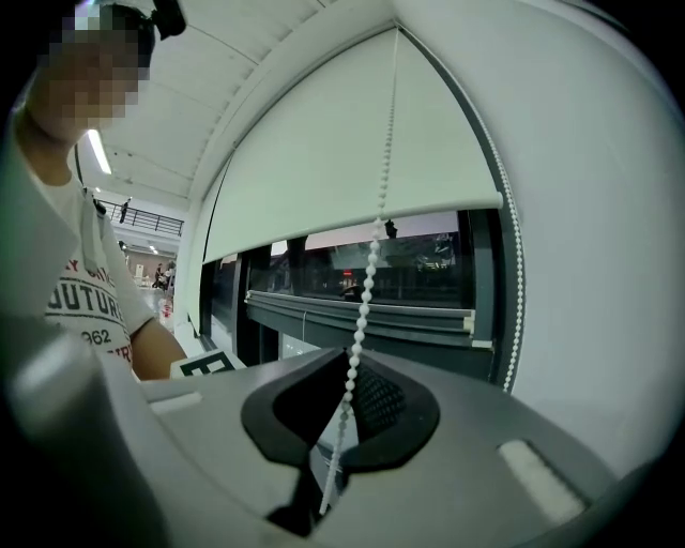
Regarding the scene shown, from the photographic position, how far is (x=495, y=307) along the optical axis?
20.2 cm

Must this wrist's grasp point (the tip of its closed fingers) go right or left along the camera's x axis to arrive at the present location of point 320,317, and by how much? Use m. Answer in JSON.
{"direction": "left", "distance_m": 0.060}

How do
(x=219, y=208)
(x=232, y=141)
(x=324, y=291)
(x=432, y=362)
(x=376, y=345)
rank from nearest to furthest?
(x=432, y=362) < (x=376, y=345) < (x=324, y=291) < (x=219, y=208) < (x=232, y=141)

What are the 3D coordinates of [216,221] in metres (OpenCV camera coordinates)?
(-0.991, -0.377, 1.018)

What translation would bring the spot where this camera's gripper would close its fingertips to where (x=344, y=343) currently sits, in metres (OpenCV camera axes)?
(0.001, 0.119, 0.259)

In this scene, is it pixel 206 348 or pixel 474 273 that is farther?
pixel 206 348

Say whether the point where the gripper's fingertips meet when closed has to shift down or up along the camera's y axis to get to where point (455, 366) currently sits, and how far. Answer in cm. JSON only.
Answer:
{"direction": "down", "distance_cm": 11.9}

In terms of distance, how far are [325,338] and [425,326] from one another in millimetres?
245

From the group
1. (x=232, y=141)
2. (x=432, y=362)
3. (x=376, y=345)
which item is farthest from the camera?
(x=232, y=141)

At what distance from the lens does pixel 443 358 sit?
248 mm

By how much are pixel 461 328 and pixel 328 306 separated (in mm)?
296

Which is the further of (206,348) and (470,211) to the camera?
(206,348)

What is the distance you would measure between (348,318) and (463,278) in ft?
0.829

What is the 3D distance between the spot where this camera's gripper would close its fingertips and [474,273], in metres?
0.260

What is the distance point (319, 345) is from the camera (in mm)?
405

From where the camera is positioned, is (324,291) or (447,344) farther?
(324,291)

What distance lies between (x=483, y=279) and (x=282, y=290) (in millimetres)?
577

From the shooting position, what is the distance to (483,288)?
0.216 m

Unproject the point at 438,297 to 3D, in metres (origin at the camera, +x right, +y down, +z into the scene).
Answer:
(0.176, 0.051, 0.285)

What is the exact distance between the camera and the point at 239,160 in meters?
1.034

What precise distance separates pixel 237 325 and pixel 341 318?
58.2cm

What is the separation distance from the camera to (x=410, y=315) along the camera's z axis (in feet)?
0.955

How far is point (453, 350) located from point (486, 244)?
0.192 meters

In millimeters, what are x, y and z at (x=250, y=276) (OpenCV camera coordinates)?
(-438, 29, 681)

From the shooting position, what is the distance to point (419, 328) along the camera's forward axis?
27.2cm

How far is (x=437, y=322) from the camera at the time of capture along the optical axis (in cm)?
26.1

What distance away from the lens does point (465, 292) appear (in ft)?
0.845
